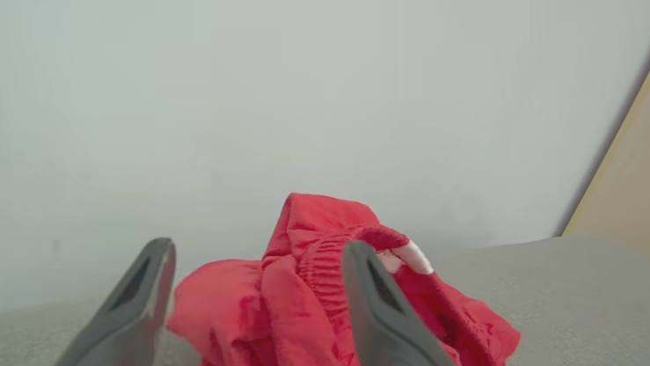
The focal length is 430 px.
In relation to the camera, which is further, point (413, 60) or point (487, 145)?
point (487, 145)

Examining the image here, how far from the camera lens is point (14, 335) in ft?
0.830

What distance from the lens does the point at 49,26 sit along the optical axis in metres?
0.414

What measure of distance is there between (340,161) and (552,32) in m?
0.474

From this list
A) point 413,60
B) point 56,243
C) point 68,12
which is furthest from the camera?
point 413,60

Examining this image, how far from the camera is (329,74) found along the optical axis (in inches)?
24.57

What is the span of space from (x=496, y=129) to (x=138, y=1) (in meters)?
0.688

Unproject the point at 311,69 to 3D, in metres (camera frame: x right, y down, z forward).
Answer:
(-0.021, -0.155, 0.606)

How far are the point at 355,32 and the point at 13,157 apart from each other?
464mm

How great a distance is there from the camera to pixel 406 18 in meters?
0.659

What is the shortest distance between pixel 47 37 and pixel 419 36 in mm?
506

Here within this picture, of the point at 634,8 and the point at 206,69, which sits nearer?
the point at 206,69

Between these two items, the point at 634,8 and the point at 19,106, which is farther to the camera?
the point at 634,8

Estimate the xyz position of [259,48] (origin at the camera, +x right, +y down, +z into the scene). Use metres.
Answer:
(-0.085, -0.170, 0.553)

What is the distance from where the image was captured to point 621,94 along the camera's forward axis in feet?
3.136

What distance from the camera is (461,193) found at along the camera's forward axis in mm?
916

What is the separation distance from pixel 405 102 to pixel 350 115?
10.4cm

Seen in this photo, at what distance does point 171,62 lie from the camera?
19.59 inches

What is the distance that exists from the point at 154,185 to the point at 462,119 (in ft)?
1.819

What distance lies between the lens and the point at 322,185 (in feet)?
2.293

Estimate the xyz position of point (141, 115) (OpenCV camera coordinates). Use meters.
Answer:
(-0.223, -0.082, 0.499)

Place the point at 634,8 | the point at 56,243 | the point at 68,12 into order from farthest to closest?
the point at 634,8
the point at 56,243
the point at 68,12

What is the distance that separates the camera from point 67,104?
448mm
